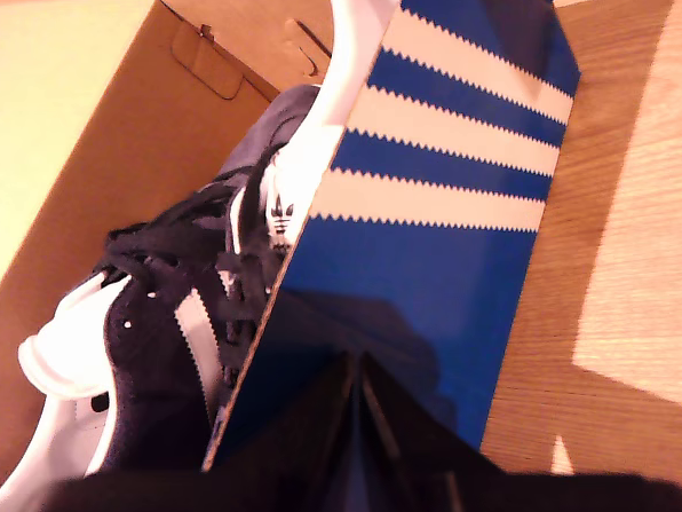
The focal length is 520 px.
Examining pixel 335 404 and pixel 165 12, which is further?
pixel 165 12

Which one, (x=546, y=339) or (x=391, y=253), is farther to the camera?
(x=546, y=339)

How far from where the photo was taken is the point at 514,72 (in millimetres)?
175

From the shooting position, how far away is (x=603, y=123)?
219 mm

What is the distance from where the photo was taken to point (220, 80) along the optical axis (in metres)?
0.297

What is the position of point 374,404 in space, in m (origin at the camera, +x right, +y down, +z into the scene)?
(0.007, 0.029, 0.101)

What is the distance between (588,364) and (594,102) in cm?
11.7

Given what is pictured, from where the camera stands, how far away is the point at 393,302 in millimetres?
138

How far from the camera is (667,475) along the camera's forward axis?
0.506ft

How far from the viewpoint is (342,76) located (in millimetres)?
146

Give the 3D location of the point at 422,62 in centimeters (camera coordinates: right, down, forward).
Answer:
(2.1, -5.0, 13.5)

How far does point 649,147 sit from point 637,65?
0.044 meters

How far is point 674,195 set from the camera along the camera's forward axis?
18.9 cm

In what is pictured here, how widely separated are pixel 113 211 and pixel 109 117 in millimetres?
46

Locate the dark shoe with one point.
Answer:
(169, 325)

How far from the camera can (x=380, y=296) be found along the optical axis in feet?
0.438

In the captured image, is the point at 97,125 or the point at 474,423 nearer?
the point at 474,423
